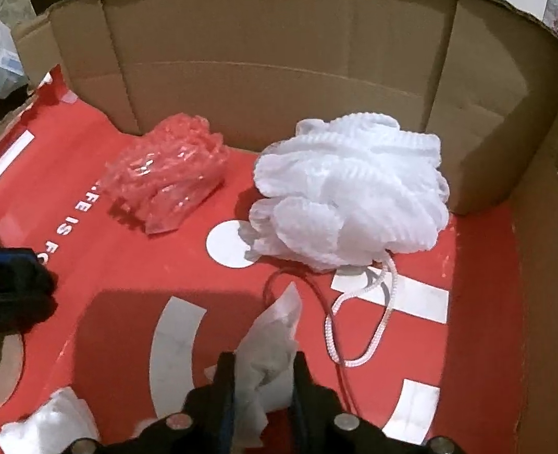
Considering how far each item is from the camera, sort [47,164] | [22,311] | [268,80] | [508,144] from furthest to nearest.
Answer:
1. [47,164]
2. [268,80]
3. [508,144]
4. [22,311]

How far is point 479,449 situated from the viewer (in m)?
0.09

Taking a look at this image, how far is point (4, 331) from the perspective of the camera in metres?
0.11

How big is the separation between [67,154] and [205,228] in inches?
5.62

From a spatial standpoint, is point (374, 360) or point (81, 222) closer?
point (374, 360)

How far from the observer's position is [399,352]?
5.26 inches

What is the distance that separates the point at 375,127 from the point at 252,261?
8.9 centimetres

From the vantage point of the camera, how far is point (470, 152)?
0.16 m

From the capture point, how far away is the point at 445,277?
16.1cm

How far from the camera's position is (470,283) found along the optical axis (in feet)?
0.50

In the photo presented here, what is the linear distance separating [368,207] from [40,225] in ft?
0.69

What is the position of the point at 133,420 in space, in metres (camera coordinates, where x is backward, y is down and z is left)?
(-0.107, 0.080, 0.062)

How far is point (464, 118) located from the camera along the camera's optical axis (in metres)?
0.14

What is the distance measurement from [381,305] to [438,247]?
0.06 metres

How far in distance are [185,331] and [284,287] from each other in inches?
2.05

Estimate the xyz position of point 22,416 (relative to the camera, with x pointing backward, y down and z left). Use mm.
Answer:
(-98, 87, 127)

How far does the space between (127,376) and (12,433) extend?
65 millimetres

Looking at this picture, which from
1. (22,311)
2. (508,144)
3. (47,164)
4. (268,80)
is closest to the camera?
(22,311)

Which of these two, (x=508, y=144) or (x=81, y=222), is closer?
(x=508, y=144)

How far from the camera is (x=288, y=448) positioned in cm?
10.4

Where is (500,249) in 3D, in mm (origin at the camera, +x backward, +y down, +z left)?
(-151, 7, -127)

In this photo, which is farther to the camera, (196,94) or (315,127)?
(196,94)

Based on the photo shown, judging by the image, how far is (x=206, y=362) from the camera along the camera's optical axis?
0.416 ft
